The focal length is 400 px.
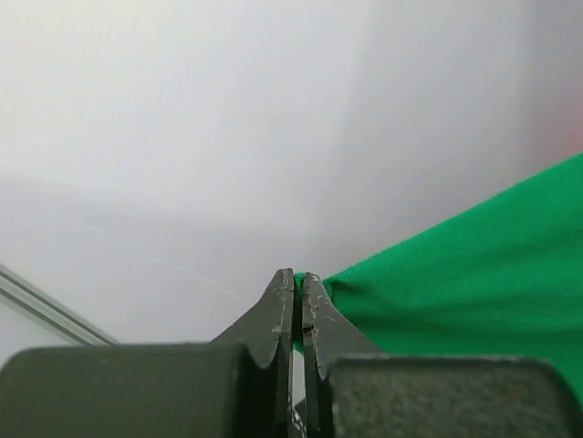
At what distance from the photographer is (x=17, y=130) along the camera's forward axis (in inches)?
21.86

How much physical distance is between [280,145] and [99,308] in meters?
0.41

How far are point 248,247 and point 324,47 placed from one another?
0.35 metres

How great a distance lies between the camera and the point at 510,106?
2.415 ft

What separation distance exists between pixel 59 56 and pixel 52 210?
218 mm

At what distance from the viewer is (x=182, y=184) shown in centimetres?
64.1

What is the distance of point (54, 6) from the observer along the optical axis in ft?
1.71

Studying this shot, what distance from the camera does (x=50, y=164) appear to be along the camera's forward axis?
0.58 metres

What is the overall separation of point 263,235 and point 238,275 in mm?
89

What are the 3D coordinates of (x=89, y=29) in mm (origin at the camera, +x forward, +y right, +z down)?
(537, -268, -251)

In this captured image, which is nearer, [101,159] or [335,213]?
[101,159]

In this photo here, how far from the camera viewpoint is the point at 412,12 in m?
0.64

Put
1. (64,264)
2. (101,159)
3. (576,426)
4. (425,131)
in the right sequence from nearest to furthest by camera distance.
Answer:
(576,426) < (101,159) < (64,264) < (425,131)

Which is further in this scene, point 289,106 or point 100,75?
point 289,106

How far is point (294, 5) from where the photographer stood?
59.3cm

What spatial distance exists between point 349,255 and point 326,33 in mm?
395

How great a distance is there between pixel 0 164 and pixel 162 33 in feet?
0.95

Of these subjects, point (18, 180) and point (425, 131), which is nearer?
point (18, 180)

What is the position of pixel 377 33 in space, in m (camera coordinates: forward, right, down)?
(0.634, 0.138, -0.296)

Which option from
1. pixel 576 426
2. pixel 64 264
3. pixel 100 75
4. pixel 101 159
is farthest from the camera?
pixel 64 264

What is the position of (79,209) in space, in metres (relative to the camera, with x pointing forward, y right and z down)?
(0.614, -0.323, -0.014)

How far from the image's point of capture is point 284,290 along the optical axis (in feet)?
0.39

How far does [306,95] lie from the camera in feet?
2.10
